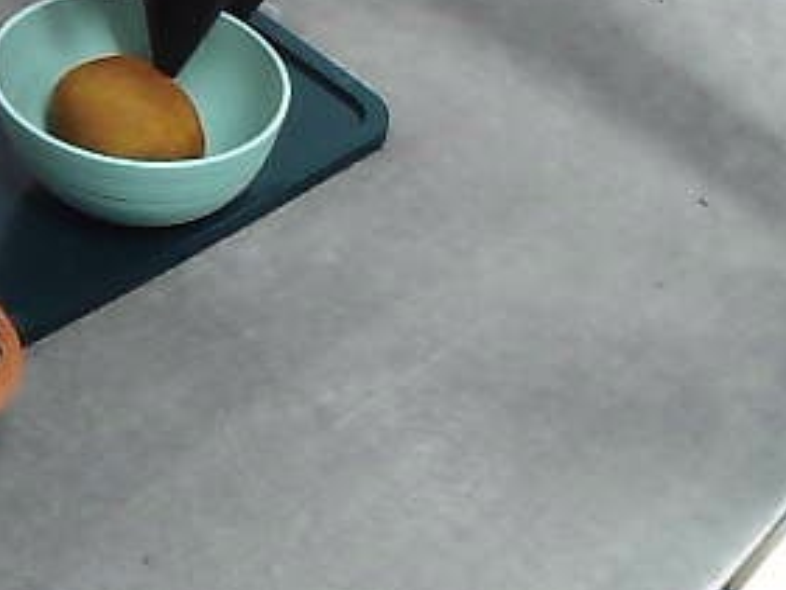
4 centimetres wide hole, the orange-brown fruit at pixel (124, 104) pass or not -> No
